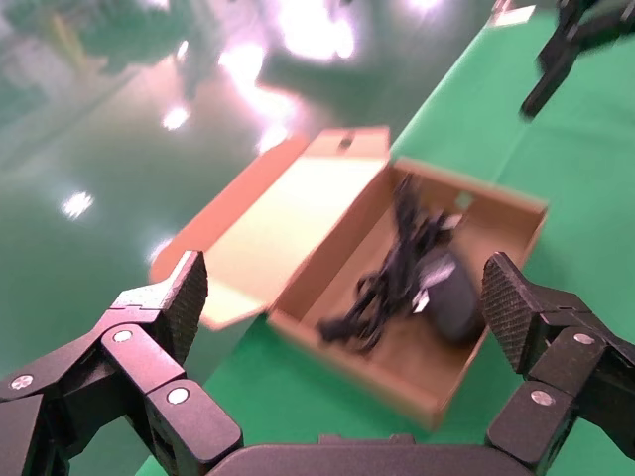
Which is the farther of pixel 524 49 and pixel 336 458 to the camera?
pixel 524 49

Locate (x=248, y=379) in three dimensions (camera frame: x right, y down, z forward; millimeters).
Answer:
(-71, 145, 441)

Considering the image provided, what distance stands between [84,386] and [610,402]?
121mm

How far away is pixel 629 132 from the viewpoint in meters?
0.55

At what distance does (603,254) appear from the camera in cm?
45.7

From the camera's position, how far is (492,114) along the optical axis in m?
0.62

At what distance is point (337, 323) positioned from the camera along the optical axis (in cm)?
41.0

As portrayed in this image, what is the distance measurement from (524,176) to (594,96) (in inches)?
7.28

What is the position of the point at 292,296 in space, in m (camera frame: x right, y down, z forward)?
(-0.026, 0.061, 0.449)

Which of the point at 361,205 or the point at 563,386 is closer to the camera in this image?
the point at 563,386

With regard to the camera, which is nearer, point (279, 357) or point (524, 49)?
point (279, 357)

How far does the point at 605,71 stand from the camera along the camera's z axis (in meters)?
0.63

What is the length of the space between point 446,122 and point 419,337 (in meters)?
0.35

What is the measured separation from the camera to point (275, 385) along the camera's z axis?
43.1 cm

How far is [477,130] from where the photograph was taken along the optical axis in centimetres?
61.0

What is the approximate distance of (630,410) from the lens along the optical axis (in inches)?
3.81

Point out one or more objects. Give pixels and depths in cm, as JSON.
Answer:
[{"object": "mouse", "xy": [446, 292], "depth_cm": 40.9}, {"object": "box", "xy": [492, 198], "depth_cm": 46.6}]

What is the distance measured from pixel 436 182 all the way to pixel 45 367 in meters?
0.45
